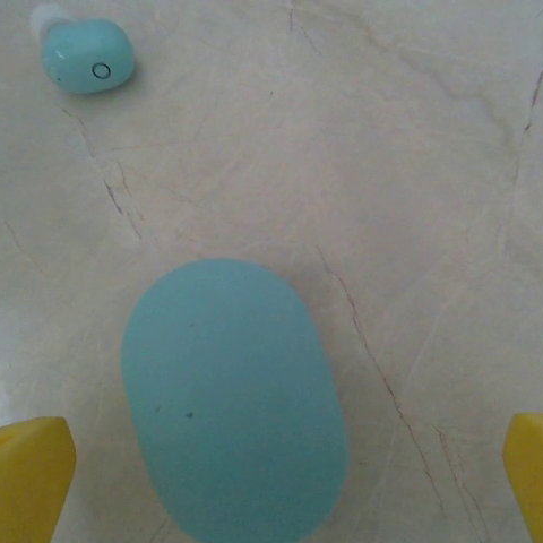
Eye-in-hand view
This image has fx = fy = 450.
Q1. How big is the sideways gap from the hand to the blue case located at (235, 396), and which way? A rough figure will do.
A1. 0.01 meters to the left.

